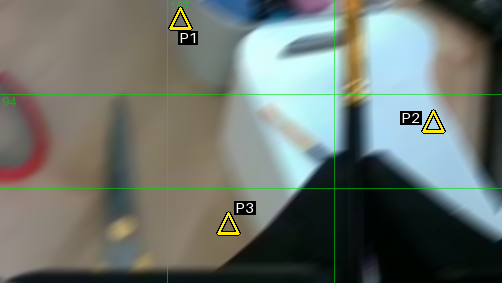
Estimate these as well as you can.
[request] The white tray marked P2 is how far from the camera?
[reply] 284 mm
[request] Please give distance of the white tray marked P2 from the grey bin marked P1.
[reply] 176 mm
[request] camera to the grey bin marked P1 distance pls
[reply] 282 mm
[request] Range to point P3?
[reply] 273 mm
